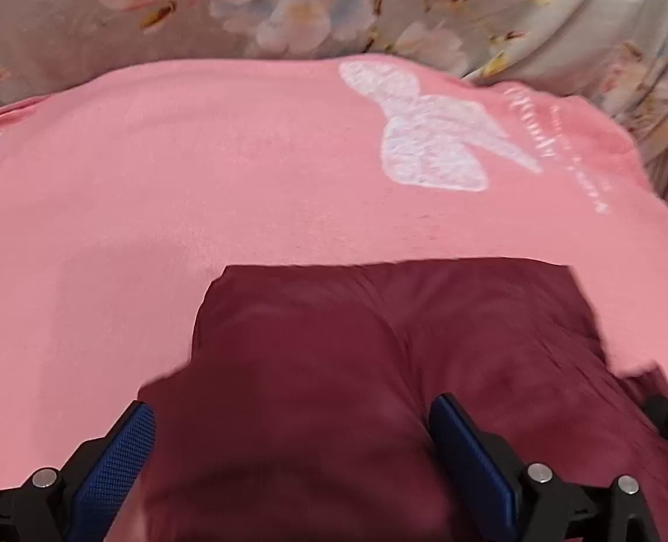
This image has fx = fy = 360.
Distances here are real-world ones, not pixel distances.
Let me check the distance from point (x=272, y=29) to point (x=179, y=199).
Just about 31 centimetres.
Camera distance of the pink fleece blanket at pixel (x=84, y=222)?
Somewhere near 24 centimetres.
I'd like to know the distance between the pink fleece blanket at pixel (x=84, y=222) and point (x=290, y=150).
~19 centimetres
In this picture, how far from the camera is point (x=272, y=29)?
Maybe 41 centimetres.
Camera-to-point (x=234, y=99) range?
The depth is 35 centimetres.
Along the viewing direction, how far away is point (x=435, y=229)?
Maybe 28 centimetres.
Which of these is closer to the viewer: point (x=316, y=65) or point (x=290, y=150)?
The nearer one is point (x=290, y=150).
